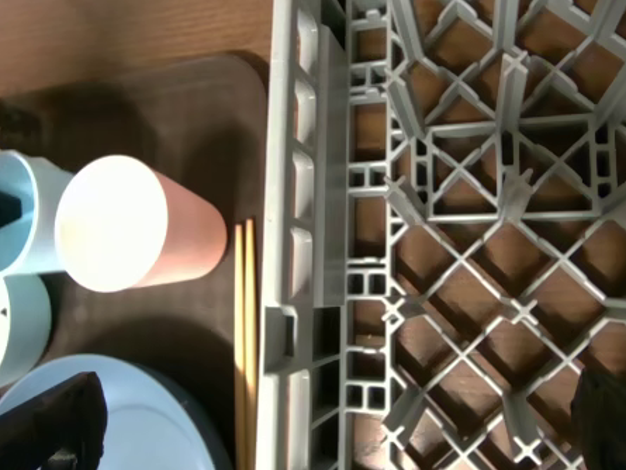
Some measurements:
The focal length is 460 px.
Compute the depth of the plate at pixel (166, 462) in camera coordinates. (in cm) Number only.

32

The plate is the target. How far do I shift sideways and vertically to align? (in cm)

12 to the left and 20 down

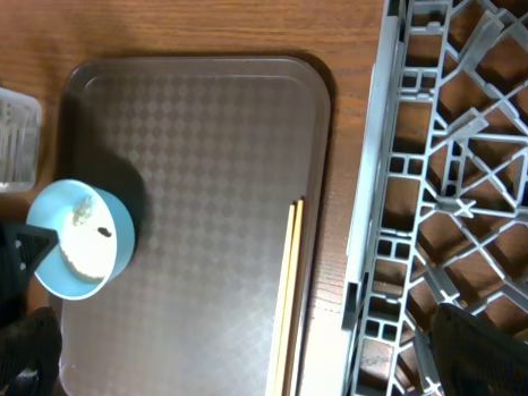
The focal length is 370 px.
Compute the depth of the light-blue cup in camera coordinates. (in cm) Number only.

39

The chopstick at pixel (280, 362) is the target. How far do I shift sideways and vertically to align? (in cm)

3 to the right and 20 down

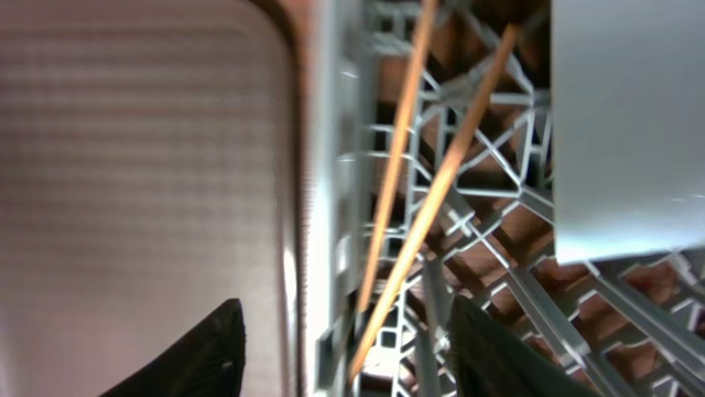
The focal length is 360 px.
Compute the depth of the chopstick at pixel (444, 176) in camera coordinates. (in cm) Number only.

16

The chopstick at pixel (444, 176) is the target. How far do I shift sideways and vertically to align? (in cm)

4 to the right and 1 up

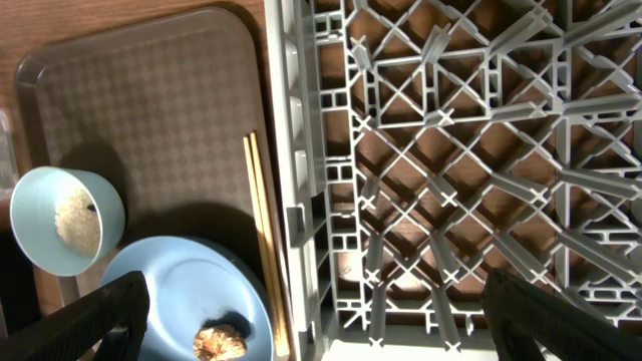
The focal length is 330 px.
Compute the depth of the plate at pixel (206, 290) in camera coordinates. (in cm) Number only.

37

